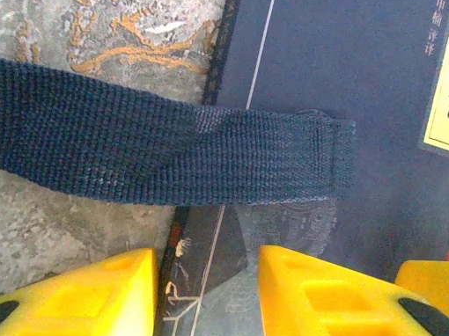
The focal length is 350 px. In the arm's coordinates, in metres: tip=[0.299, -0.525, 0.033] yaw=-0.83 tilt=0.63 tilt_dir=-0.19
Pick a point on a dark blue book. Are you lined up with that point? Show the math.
Dark blue book: at (346, 56)
Spot straight below the gripper: (204, 265)
Offset right in the image ≈ 0.046 m
Offset up in the image ≈ 0.058 m
Image right, in the arm's axes = (cos(yaw), sin(yaw)) = (cos(-0.83), sin(-0.83)) = (0.675, -0.738)
Image up, in the arm's axes = (-sin(yaw), cos(yaw)) = (0.738, 0.675)
Move = offset right × image right + offset up × image up = 0.046 × (0.675, -0.738) + 0.058 × (0.738, 0.675) = (0.074, 0.005) m
Target = tip + move = (0.299, -0.525) + (0.074, 0.005) = (0.373, -0.520) m
Distance to move = √(0.074² + 0.005²) = 0.074 m
Lined up (within 0.02 m)? 0.074 ≥ 0.02, so no
